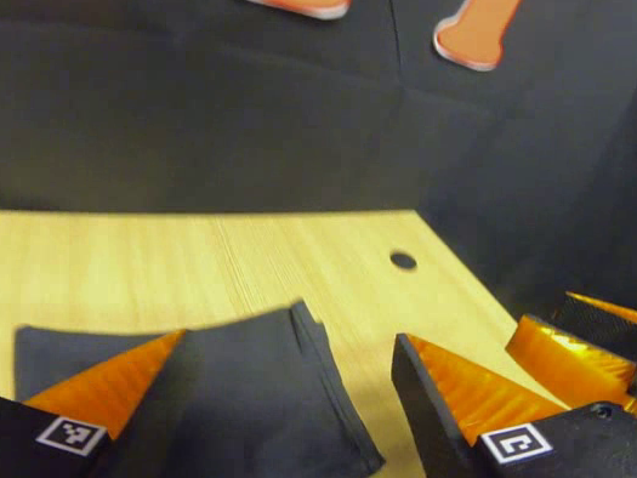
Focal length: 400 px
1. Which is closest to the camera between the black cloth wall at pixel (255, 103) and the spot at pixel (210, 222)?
The black cloth wall at pixel (255, 103), I think.
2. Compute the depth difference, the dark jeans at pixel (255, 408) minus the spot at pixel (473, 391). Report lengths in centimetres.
25.1 cm more distance.
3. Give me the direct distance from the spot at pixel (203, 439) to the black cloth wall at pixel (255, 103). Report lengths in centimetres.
The distance is about 44.0 cm.
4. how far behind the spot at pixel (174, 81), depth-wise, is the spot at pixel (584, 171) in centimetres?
18.1 cm behind.
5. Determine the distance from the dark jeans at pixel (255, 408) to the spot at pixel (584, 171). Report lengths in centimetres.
roughly 67.3 cm
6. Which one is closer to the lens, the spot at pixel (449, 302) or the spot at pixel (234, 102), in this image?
It's the spot at pixel (234, 102).
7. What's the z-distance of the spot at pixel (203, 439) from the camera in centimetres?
I'd estimate 31.7 cm.
